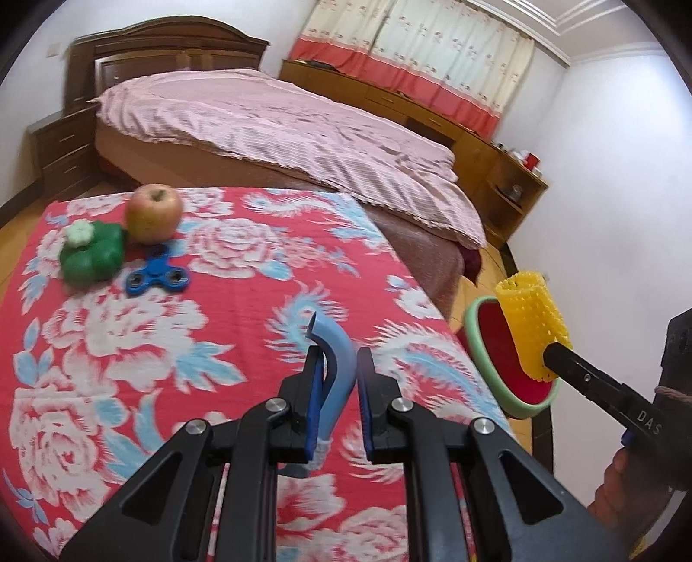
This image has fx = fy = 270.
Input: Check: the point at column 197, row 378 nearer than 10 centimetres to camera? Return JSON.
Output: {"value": false}
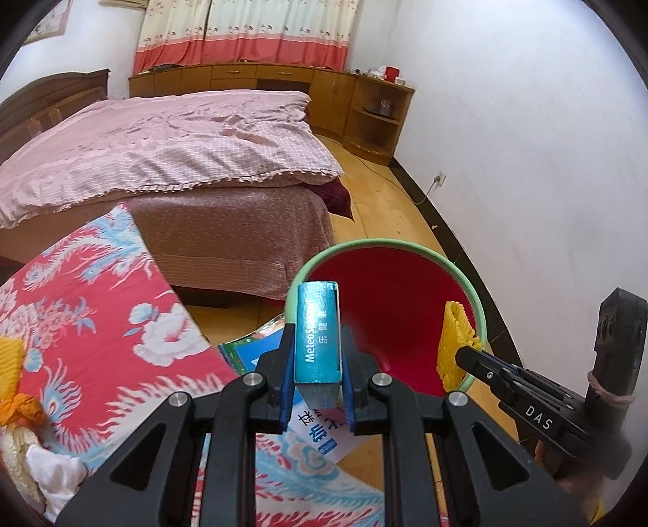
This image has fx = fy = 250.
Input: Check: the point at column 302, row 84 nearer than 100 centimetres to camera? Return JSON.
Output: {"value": false}
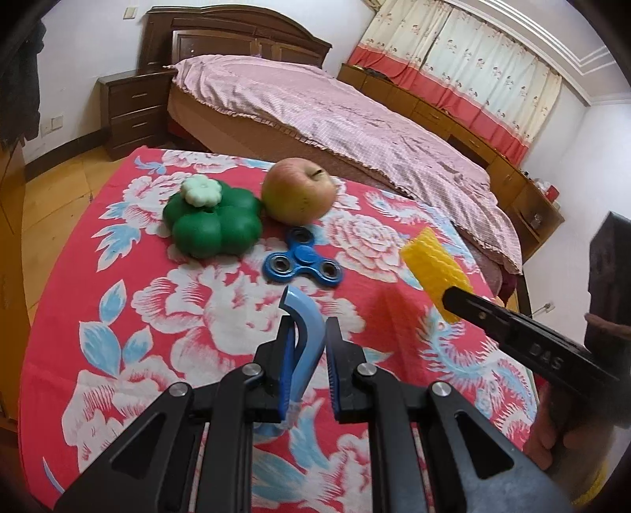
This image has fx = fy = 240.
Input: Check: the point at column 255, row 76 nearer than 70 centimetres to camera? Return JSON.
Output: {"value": false}
